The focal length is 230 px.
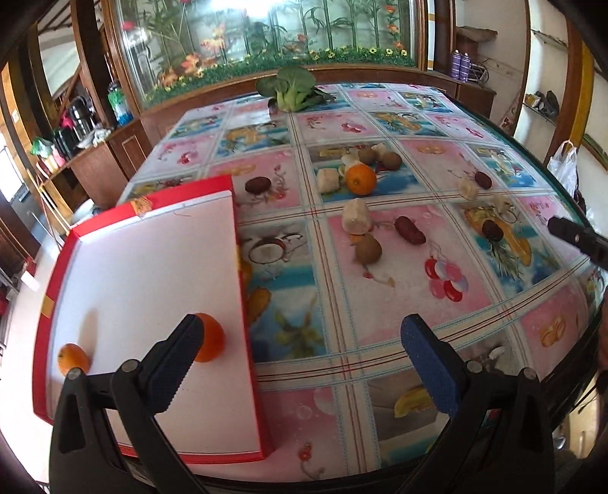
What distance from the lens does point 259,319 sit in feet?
0.534

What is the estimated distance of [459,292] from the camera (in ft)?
0.508

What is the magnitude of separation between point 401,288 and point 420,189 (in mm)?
135

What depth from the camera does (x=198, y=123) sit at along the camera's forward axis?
454 millimetres

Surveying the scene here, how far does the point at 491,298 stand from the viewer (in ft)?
0.474

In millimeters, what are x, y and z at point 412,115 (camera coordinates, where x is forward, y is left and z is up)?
(389, -231, 282)

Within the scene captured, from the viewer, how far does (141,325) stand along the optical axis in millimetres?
153

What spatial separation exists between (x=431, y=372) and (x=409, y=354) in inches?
0.86

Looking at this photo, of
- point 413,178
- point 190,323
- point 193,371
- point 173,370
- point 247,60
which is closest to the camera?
point 173,370

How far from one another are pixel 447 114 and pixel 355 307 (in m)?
0.531

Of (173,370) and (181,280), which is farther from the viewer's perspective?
(181,280)

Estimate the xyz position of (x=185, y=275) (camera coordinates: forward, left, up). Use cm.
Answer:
(18.4, 10.0, -2.1)

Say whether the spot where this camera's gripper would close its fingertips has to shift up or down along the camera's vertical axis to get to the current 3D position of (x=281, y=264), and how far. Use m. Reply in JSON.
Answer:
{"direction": "up", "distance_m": 0.023}

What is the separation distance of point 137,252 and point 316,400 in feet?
0.723

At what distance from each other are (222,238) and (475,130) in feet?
1.779

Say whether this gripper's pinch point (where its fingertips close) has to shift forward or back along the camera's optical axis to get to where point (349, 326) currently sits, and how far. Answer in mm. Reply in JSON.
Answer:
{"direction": "forward", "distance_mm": 22}

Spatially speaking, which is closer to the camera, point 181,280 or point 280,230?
point 181,280

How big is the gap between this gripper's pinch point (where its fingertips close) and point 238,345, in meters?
0.055

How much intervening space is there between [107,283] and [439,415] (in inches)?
12.19

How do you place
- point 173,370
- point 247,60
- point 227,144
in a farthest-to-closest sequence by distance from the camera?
1. point 247,60
2. point 227,144
3. point 173,370

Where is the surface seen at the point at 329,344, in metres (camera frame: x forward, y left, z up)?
(0.146, -0.019, -0.063)

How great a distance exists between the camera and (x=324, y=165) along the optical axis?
278mm

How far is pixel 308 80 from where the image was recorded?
1.239 feet

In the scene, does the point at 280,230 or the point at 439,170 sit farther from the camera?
the point at 439,170

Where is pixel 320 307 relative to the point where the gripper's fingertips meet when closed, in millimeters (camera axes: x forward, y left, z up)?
(34, -14, -6)

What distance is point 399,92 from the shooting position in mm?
478

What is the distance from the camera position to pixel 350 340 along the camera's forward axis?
0.146 meters
